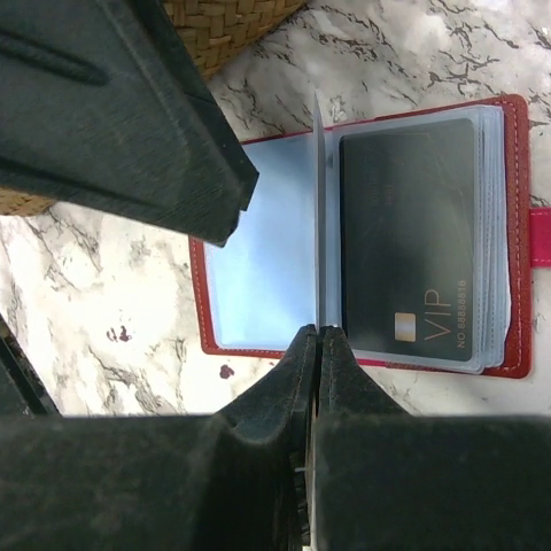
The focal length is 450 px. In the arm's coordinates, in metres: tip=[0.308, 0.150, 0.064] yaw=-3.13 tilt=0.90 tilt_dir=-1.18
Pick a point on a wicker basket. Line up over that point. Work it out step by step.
Wicker basket: at (216, 29)
Spot straight below the gripper: (370, 321)
Offset right in the image: about -0.057 m
Offset up in the image: about 0.121 m
Image right, in the arm's axes = (cos(yaw), sin(yaw)) = (cos(-3.13), sin(-3.13)) = (-1.000, -0.012)
Image up, in the arm's axes = (-sin(yaw), cos(yaw)) = (0.012, -1.000)
Move = offset right * image right + offset up * image up = -0.057 * (-1.000, -0.012) + 0.121 * (0.012, -1.000) = (0.058, -0.120) m
Target = tip + move = (0.308, 0.150) + (0.058, -0.120) = (0.366, 0.030) m
Length of the move = sqrt(0.058^2 + (-0.120)^2) = 0.133 m
Lined up to begin with (within 0.02 m)? 0.133 >= 0.02, so no
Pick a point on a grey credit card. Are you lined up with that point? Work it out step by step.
Grey credit card: at (406, 178)
Spot straight below the gripper: (370, 321)
Offset right in the image: about 0.018 m
Offset up in the image: about 0.056 m
Image right, in the arm's axes = (cos(yaw), sin(yaw)) = (cos(-3.13), sin(-3.13)) = (-1.000, -0.012)
Image up, in the arm's axes = (-sin(yaw), cos(yaw)) = (0.012, -1.000)
Move = offset right * image right + offset up * image up = 0.018 * (-1.000, -0.012) + 0.056 * (0.012, -1.000) = (-0.017, -0.056) m
Target = tip + move = (0.308, 0.150) + (-0.017, -0.056) = (0.291, 0.094) m
Length of the move = sqrt((-0.017)^2 + (-0.056)^2) = 0.059 m
Lined up (within 0.02 m)? 0.059 >= 0.02, so no
